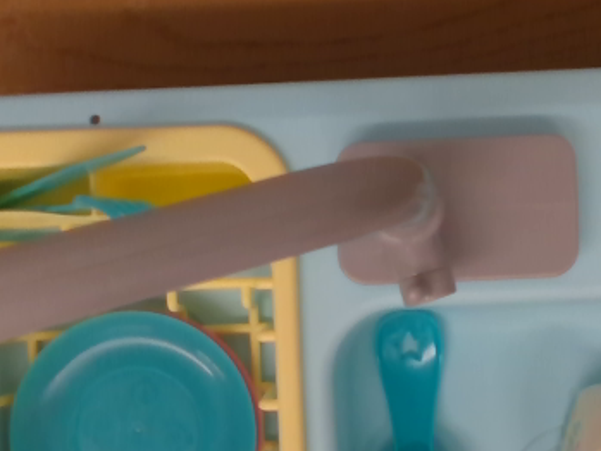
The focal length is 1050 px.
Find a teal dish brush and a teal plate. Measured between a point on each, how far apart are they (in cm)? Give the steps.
Teal dish brush: pixel (414, 436), depth ≈ 43.0 cm
Teal plate: pixel (133, 431), depth ≈ 42.8 cm
Difference in the image plane ≈ 11.4 cm
Depth difference = 43.0 - 42.8 = 0.2 cm
Total distance = √(difference in the image plane² + depth difference²) = √(11.4² + 0.2²) = 11.4 cm
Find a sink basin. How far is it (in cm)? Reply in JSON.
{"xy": [503, 362], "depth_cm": 43.8}
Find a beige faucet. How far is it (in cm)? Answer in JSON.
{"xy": [159, 259], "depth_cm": 20.6}
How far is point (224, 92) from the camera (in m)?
0.381
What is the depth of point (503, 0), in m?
0.469
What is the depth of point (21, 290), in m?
0.198
